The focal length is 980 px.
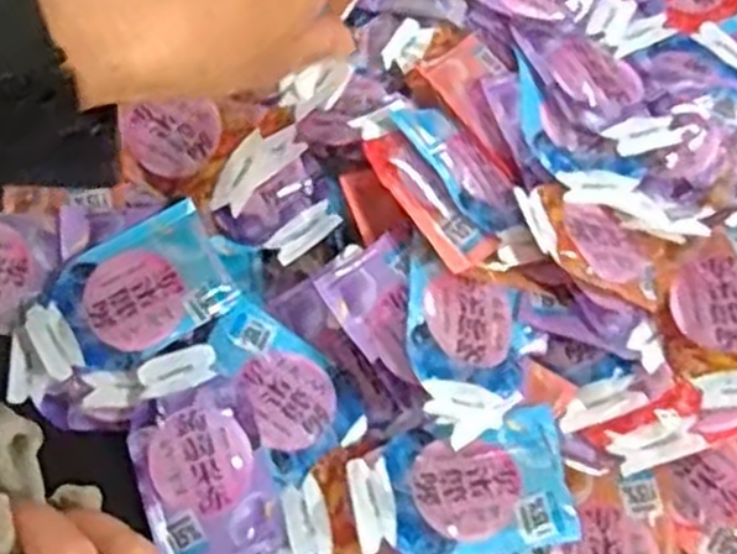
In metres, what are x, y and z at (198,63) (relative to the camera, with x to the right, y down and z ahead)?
(-0.050, -0.063, 0.281)

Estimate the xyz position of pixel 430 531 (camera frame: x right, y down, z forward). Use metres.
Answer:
(0.021, 0.089, 0.354)

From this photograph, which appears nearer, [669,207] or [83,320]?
[83,320]

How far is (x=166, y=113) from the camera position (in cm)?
38.1

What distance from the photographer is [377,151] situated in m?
0.383

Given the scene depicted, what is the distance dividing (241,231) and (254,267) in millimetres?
15

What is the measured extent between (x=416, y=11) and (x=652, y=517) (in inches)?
8.85

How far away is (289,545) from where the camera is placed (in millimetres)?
357

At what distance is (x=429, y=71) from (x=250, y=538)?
0.201 m

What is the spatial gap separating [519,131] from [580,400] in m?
0.107

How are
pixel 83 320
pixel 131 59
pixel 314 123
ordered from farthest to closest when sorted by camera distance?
pixel 314 123 > pixel 83 320 > pixel 131 59

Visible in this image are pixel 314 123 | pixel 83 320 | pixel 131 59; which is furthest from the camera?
pixel 314 123

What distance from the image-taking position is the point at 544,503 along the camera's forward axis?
1.188 ft

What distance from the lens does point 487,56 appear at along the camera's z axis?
0.419 metres

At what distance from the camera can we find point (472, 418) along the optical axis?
0.361 meters

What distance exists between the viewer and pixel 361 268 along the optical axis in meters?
0.371

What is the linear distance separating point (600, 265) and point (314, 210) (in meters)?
0.109

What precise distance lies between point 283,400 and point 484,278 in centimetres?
8.8

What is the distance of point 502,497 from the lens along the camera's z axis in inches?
14.16

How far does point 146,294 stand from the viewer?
0.364 m

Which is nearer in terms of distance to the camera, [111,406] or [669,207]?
[111,406]

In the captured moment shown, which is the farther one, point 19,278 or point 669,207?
point 669,207

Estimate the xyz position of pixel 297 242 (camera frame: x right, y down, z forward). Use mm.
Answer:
(-29, -14, 383)
